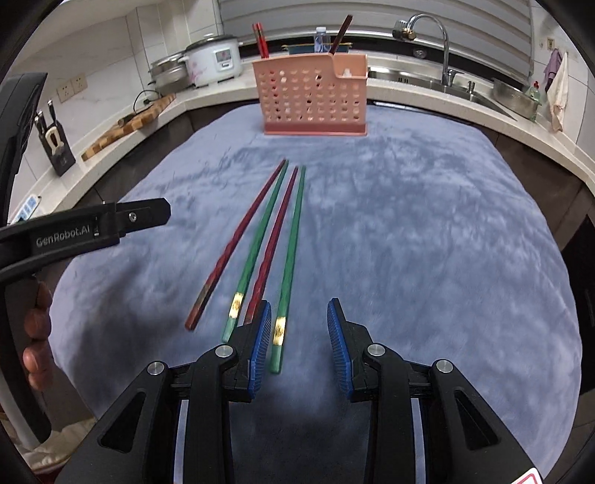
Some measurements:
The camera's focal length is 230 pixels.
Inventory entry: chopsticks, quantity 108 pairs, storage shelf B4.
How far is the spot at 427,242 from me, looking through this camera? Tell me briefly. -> Estimated at 18.7 centimeters.
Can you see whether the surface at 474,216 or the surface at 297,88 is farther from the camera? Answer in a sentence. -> The surface at 297,88 lies farther out.
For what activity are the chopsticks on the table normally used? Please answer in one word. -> Eating
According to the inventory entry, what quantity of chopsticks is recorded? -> 108 pairs
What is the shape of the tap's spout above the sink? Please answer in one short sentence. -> The spout is curved in an arch.
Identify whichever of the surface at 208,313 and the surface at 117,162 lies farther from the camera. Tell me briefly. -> Looks like the surface at 117,162.
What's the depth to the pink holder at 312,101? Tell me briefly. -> About 31.4 centimeters from the camera.
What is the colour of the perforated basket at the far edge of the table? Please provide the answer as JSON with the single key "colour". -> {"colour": "pink"}
